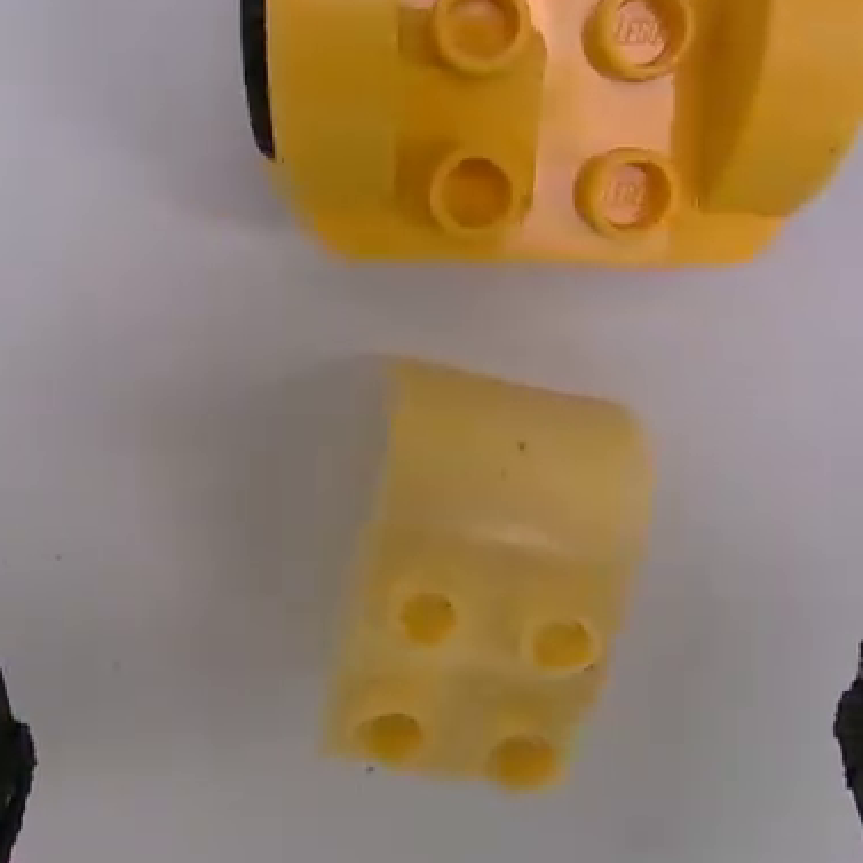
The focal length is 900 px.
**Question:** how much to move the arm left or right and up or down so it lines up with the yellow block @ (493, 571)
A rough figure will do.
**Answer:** 1 cm to the right and 1 cm up

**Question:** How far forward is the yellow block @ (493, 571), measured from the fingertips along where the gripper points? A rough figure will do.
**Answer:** 1 cm

